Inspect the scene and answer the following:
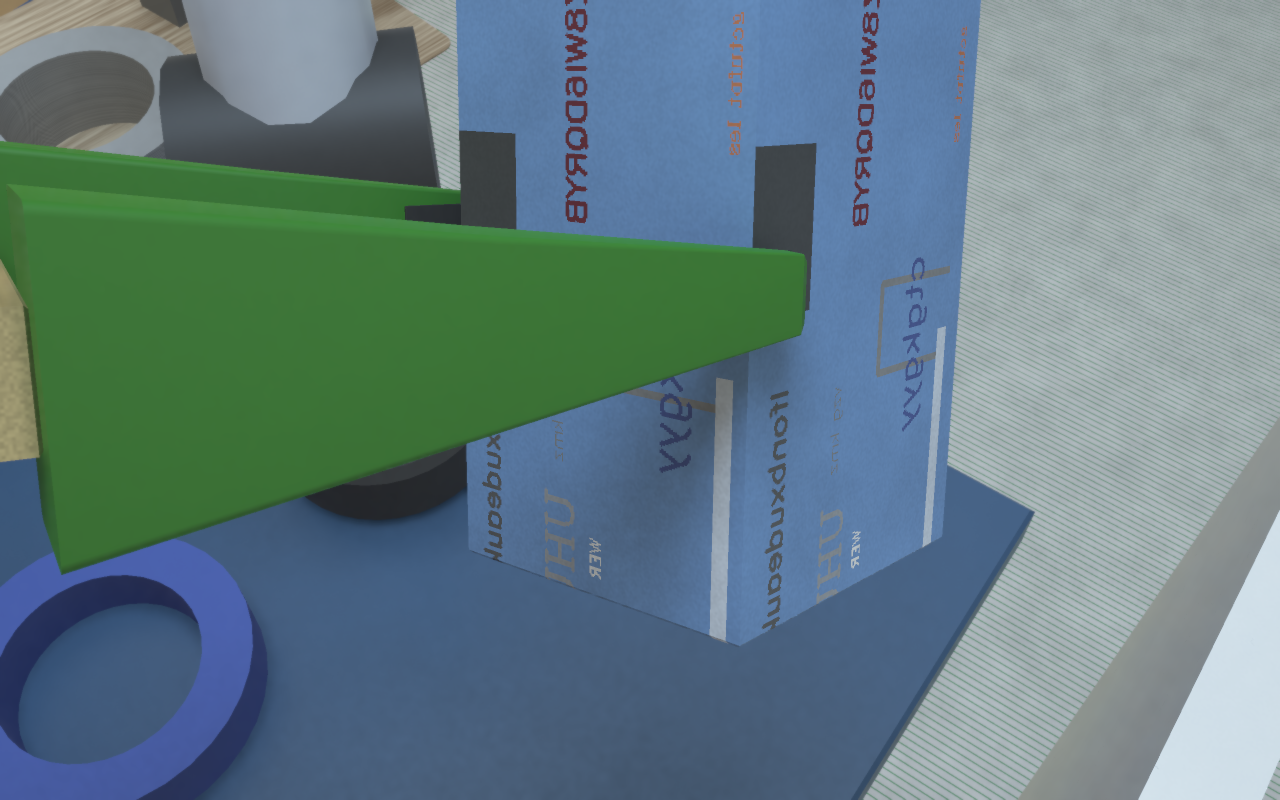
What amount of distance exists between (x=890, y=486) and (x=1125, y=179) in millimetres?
1895

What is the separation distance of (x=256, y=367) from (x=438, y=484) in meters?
0.395

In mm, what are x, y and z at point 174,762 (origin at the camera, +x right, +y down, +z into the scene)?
(-166, 129, 461)

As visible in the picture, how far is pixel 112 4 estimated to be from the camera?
75.1cm

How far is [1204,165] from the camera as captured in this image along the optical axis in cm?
199.0

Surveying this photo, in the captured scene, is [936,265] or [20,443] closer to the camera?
[20,443]

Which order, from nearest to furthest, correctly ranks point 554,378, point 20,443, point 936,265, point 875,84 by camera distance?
point 20,443
point 554,378
point 875,84
point 936,265

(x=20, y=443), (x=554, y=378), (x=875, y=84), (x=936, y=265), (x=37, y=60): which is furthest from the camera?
(x=37, y=60)

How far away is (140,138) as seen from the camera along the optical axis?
2.017 feet

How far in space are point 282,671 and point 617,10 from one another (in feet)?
1.215

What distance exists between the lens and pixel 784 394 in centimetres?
21.2

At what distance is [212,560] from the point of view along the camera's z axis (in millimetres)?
509

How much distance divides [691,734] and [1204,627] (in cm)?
22.6

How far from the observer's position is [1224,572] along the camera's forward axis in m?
0.338

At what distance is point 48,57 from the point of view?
65.0cm

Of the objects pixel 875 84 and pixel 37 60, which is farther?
pixel 37 60

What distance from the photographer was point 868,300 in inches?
8.95

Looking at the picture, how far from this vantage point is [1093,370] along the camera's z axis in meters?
1.758

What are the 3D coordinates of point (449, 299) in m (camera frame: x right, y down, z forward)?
(-0.023, -0.012, 0.158)

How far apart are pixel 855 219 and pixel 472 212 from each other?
0.070 m

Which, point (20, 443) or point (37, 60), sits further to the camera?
point (37, 60)

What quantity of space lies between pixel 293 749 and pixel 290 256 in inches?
15.16

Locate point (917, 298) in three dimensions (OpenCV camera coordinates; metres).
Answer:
(0.052, -0.019, 0.241)
